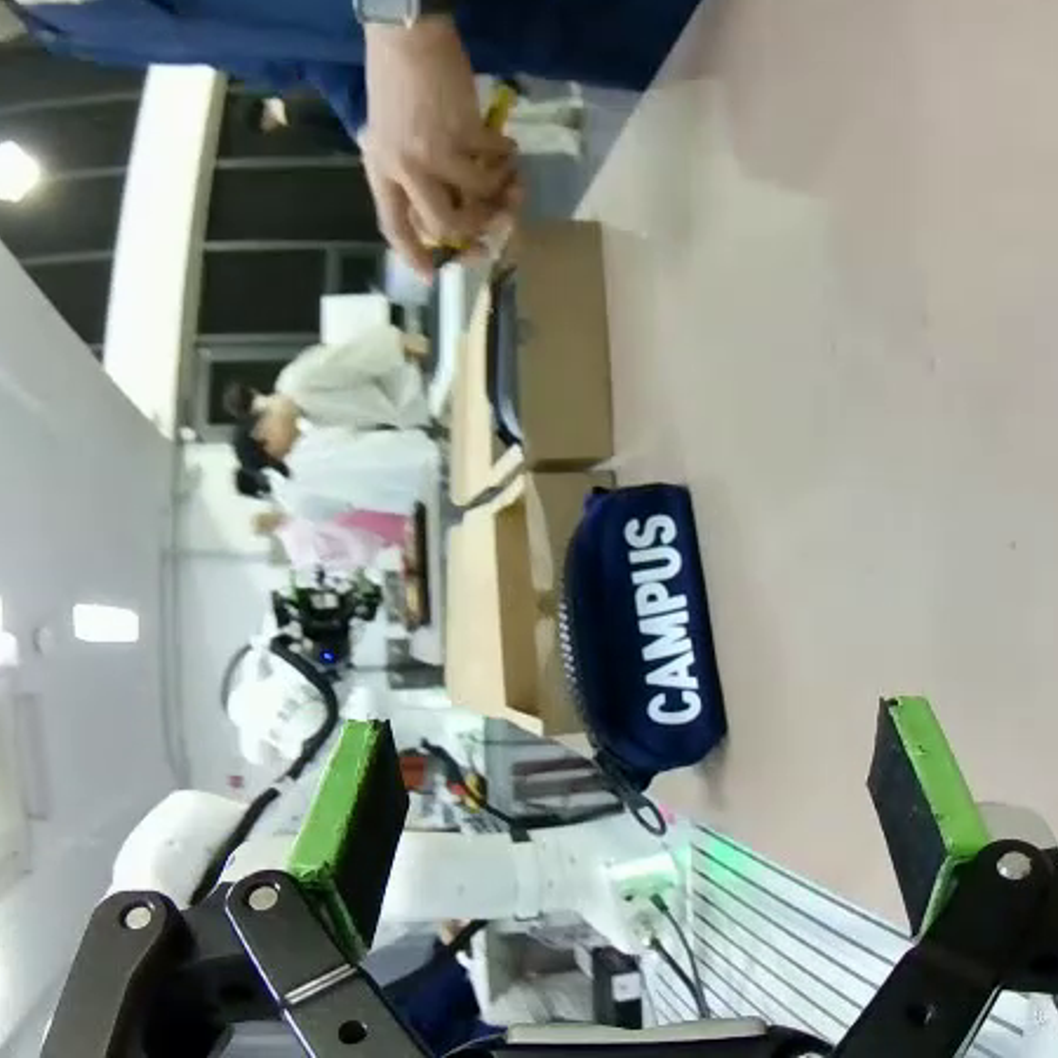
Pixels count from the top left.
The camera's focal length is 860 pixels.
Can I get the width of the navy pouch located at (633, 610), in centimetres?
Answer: About 10.5cm
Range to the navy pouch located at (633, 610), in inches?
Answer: About 23.8in
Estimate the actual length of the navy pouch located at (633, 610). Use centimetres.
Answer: About 20.1cm
